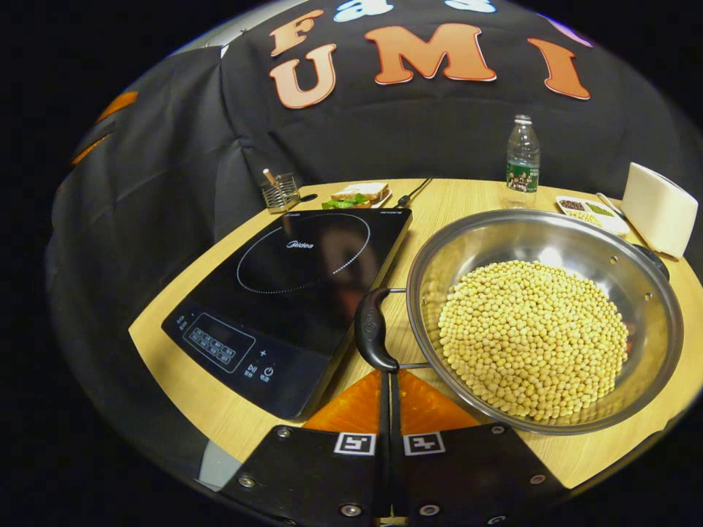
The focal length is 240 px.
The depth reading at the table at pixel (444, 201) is 478 millimeters.
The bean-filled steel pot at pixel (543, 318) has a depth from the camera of 159 millimeters.
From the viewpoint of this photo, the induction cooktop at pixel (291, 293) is 234 millimeters away.
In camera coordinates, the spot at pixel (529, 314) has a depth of 168 millimeters.
